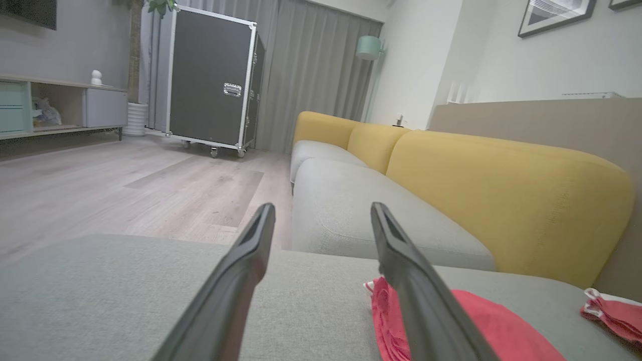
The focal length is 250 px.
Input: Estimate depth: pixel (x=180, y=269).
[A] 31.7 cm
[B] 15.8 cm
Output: A
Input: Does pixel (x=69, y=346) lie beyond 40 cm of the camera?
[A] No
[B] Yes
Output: A
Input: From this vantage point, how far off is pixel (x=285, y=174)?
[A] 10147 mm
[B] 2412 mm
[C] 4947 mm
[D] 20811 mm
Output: B
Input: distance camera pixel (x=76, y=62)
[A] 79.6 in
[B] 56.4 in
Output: A
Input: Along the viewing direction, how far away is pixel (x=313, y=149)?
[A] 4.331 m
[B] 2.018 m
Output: B
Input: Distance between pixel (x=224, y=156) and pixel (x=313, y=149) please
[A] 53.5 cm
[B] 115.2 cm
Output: B
